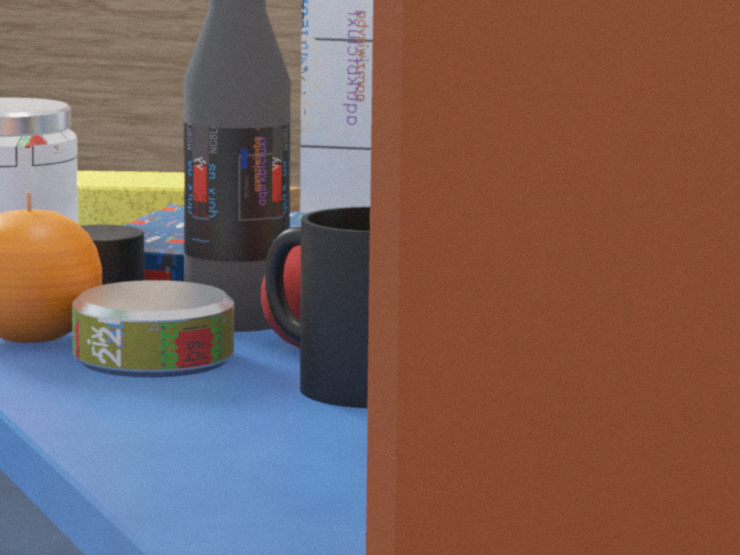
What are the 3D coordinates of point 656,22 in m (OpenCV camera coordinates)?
(0.081, -0.072, 0.636)

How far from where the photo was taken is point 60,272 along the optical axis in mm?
1190

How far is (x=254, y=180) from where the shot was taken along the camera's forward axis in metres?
1.241

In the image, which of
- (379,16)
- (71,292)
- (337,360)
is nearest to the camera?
(379,16)

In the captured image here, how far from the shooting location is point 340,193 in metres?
1.501

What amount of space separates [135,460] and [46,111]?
0.449m

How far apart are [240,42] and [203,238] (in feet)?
0.364

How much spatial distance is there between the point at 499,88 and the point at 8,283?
61.2cm

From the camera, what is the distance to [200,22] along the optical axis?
4.245m

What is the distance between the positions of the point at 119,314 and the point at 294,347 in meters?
0.118

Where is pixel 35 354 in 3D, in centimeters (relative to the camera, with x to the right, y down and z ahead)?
(-17.9, 4.1, 119.8)

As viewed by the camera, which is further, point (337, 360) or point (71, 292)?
point (71, 292)

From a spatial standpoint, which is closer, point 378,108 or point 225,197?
point 378,108

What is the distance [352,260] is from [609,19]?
1.525 feet

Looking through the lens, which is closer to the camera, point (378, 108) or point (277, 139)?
point (378, 108)

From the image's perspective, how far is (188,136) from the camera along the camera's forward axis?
125.0 cm

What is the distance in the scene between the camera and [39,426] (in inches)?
41.64

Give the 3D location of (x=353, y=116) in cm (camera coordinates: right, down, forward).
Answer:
(-1.1, -10.7, 148.9)

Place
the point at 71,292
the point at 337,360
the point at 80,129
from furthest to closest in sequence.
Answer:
the point at 80,129 > the point at 71,292 > the point at 337,360

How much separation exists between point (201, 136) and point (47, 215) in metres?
0.097

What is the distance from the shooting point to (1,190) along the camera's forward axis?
139.1cm

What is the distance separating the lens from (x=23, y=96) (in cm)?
436.3

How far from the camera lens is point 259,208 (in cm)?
124.5
